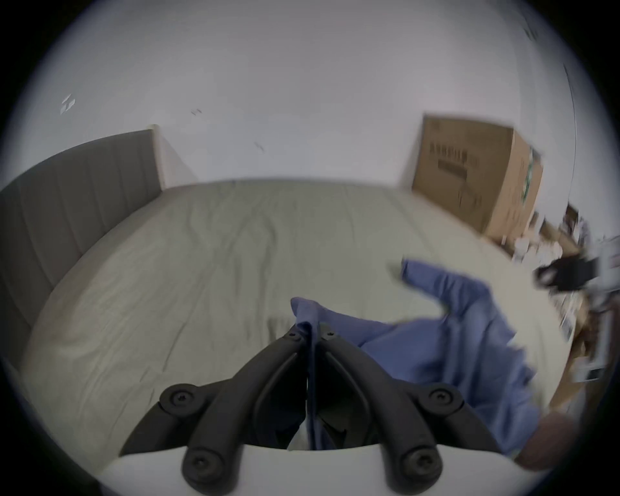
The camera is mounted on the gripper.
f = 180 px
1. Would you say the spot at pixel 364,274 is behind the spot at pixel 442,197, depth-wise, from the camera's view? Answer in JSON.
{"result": false}
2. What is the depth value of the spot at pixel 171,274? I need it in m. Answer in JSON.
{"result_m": 0.276}
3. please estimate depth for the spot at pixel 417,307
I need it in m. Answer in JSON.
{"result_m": 0.261}
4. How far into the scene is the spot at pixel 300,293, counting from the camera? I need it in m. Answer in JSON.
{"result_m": 0.276}
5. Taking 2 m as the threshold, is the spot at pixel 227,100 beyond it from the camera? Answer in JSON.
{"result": false}
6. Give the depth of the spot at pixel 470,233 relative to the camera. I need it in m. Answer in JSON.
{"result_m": 0.561}
